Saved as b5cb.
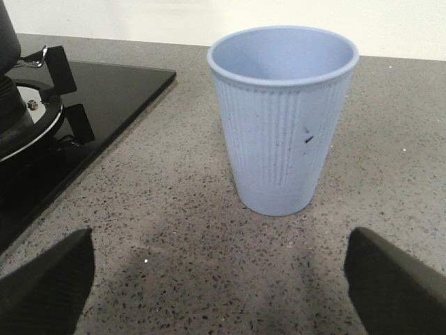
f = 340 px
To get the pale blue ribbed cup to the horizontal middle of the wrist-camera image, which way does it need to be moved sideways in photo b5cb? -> left
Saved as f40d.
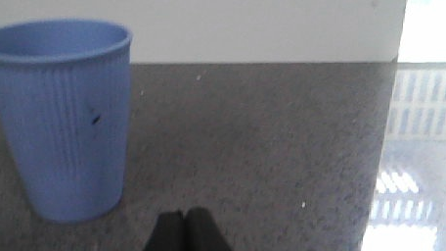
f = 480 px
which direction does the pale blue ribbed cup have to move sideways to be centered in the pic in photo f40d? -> right
